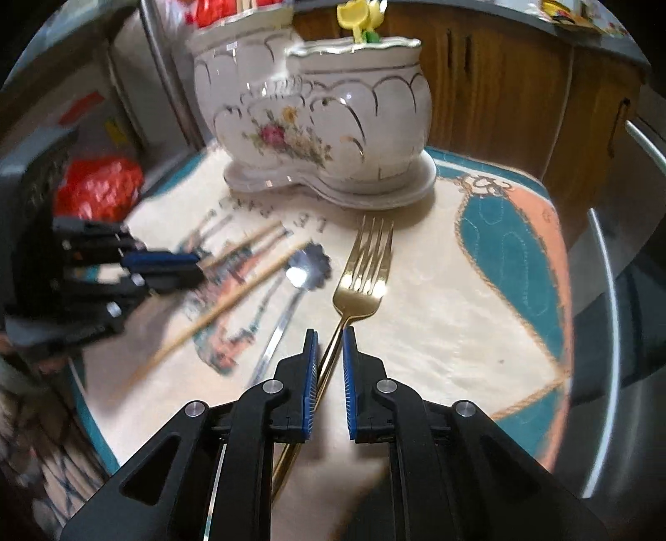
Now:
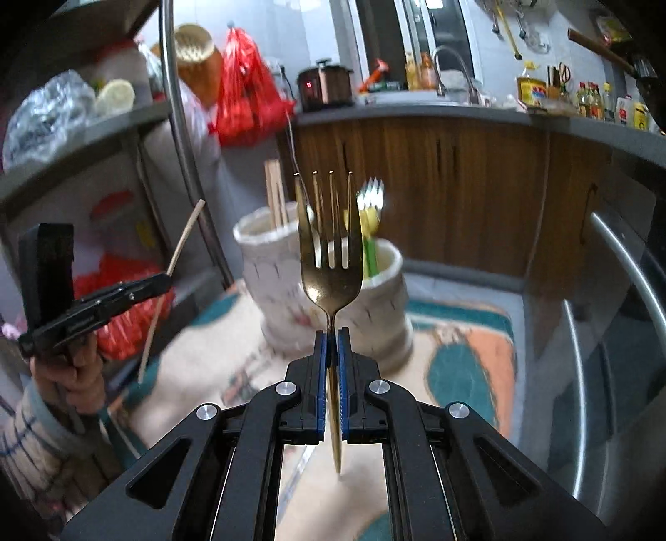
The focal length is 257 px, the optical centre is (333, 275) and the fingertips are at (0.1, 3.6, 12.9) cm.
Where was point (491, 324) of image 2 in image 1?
[534, 189]
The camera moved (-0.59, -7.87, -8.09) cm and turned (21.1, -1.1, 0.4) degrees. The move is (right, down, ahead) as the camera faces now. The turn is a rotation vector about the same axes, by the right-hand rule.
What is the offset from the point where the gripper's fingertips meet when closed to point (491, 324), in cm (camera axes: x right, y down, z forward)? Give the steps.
Same point in image 1: (534, 189)
Lens distortion: too large to triangulate
Depth ≈ 27.9 cm
Right of the camera ≈ 20.2 cm
Down from the camera ≈ 6.3 cm
From the fingertips = (right, down, depth) − fingertips = (20.2, 6.3, 27.9) − (0.1, 3.6, 12.9) = (20.1, 2.7, 15.0) cm
Is that point where the fingertips would close? no
